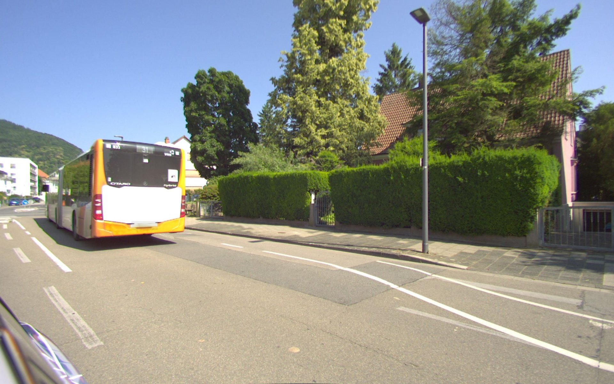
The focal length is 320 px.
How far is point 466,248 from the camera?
8248mm

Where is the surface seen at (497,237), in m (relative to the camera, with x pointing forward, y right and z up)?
(8.93, 5.46, -1.26)

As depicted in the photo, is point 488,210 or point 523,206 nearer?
point 523,206

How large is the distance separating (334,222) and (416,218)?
5.23 m

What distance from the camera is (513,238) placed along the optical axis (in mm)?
8652

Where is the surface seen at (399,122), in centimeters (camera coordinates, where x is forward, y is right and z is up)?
(2721, 830, 568)

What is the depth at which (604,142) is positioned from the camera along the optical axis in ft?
76.8

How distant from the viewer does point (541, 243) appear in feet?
27.2

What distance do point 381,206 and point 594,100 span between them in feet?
32.0

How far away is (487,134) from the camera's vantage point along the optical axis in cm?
1678

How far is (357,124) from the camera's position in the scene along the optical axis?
2102 cm

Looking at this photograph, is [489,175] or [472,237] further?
[472,237]

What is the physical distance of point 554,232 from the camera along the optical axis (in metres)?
9.15

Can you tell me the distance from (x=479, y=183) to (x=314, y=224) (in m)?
6.79

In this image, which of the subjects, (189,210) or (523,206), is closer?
(523,206)

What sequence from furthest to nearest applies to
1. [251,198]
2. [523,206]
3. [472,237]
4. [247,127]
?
[247,127], [251,198], [472,237], [523,206]

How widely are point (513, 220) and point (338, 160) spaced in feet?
29.5

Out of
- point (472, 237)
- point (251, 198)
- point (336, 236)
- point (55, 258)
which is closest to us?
point (55, 258)

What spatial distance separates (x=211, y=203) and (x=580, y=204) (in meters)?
18.6

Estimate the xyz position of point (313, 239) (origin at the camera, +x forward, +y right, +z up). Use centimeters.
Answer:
(1028, 37, -153)

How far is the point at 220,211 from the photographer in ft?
72.8

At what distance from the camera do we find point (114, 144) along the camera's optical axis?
8383mm

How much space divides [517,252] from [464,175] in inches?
98.8
